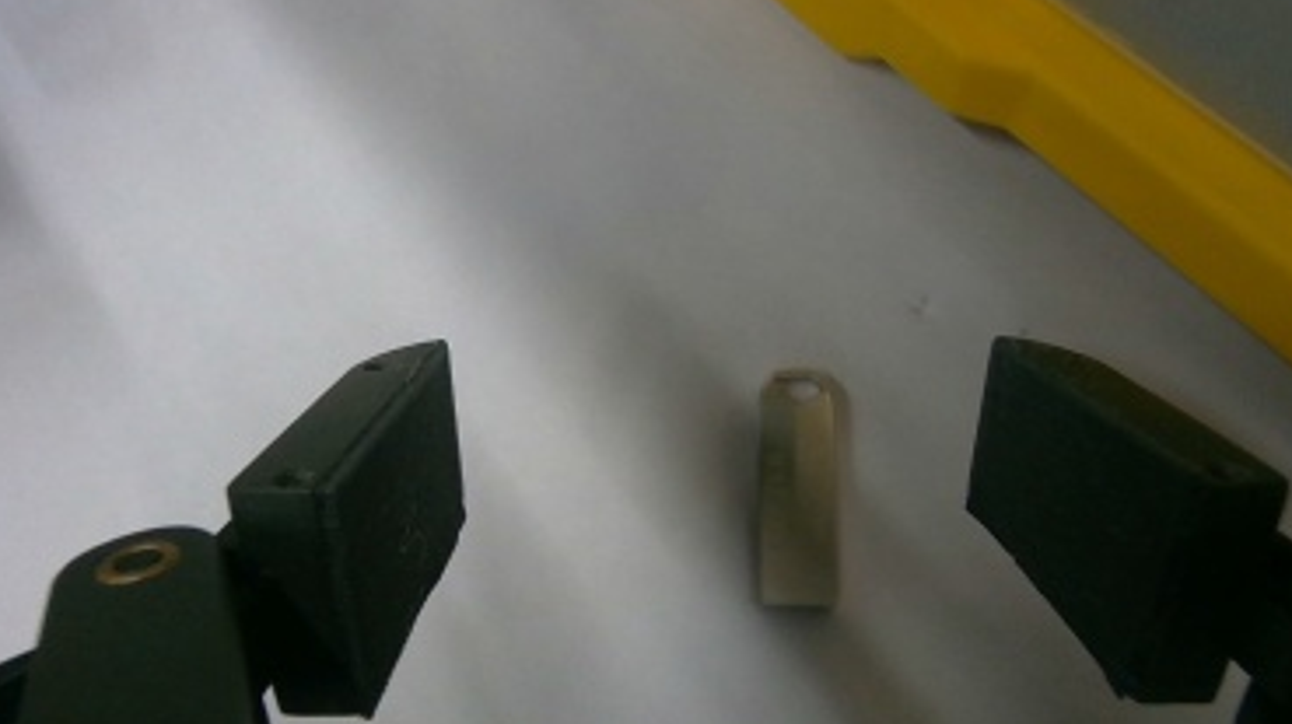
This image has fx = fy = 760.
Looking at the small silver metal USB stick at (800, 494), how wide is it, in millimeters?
13 mm
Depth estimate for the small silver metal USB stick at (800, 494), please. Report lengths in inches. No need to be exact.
5 in
